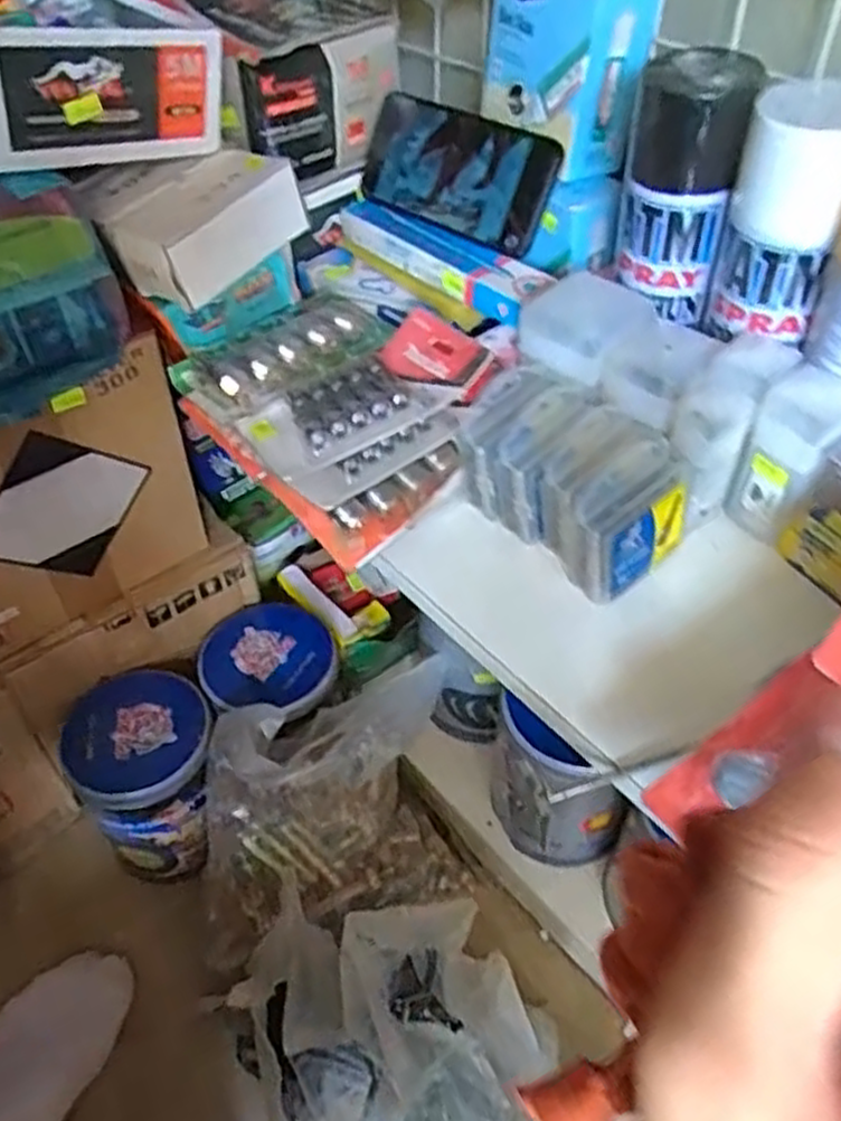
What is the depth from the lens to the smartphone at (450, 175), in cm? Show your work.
Opposite edges: (369, 144), (546, 203)
Physical span parallel to the image plane: about 13.2 cm
Apparent span = sqrt((546 - 369)^2 + (203 - 144)^2) = 187 px
Focal length: about 830 px
Depth = focal length * physical span / apparent span = 830 * 13.2 / 187 = 58.6 cm
